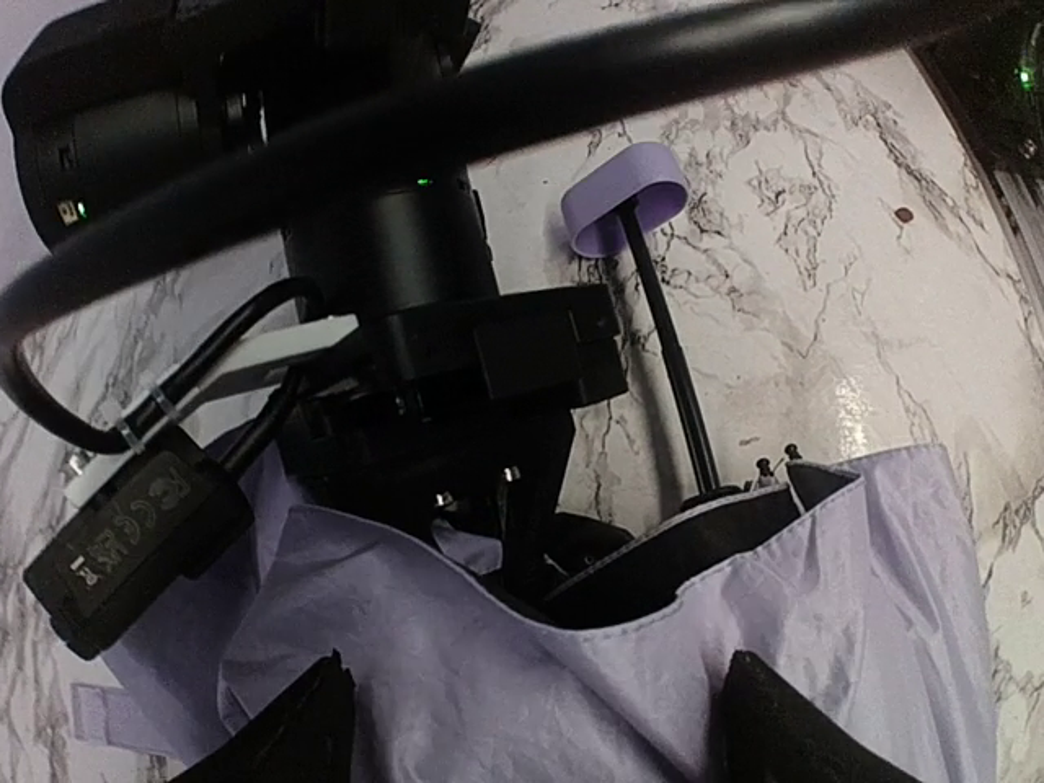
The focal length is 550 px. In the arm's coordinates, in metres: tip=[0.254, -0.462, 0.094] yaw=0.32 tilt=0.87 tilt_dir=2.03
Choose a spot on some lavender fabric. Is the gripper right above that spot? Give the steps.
Lavender fabric: at (860, 602)
Where the gripper would land: (537, 689)
Offset right in the picture ≈ 0.068 m
Offset up in the picture ≈ 0.011 m
Picture right, in the arm's axes = (cos(yaw), sin(yaw)) = (cos(0.32), sin(0.32)) = (0.949, 0.315)
Picture up, in the arm's axes = (-sin(yaw), cos(yaw)) = (-0.315, 0.949)
Move = offset right * picture right + offset up * picture up = 0.068 * (0.949, 0.315) + 0.011 * (-0.315, 0.949) = (0.061, 0.032) m
Target = tip + move = (0.254, -0.462) + (0.061, 0.032) = (0.315, -0.430) m
Length of the move = sqrt(0.061^2 + 0.032^2) = 0.069 m
Lined up (within 0.02 m)? 0.069 >= 0.02, so no
